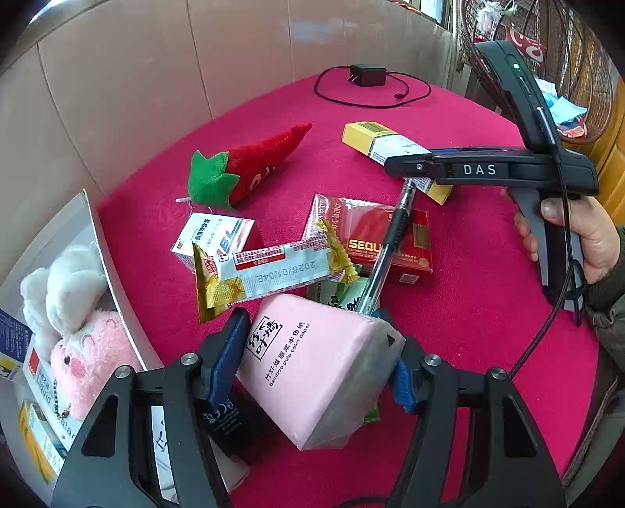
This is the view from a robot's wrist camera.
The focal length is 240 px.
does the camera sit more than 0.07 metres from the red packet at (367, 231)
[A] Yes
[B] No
[A]
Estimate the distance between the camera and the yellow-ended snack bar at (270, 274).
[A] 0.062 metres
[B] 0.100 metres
[B]
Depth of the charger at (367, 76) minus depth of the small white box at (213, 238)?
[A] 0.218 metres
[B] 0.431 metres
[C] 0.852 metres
[A]
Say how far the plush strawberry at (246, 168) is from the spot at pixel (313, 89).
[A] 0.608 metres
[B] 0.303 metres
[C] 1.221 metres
[B]
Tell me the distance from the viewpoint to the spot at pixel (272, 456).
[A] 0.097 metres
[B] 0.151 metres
[A]
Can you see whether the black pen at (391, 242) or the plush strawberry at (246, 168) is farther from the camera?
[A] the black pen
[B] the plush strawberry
[B]
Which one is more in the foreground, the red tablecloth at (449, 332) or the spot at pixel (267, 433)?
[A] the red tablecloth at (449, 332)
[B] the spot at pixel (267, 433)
[B]
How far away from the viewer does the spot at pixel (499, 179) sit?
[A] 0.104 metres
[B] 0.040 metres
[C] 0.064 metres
[A]
